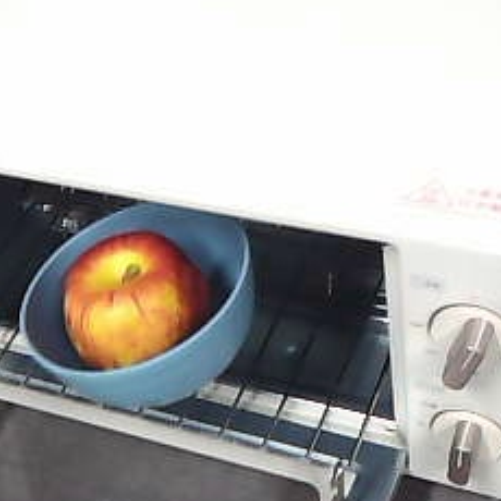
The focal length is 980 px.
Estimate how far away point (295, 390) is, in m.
0.526
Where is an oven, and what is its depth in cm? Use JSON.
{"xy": [367, 101], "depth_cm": 43.6}
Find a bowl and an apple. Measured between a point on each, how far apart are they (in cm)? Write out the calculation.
Bowl: pixel (192, 353), depth ≈ 44.2 cm
Apple: pixel (127, 299), depth ≈ 46.0 cm
Offset across the image ≈ 4.1 cm
Depth offset = 46.0 − 44.2 = 1.8 cm
Distance = √(offset across the image² + depth offset²) = √(4.1² + 1.8²) = 4.5 cm
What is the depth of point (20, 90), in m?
0.478
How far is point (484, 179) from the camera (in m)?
0.394
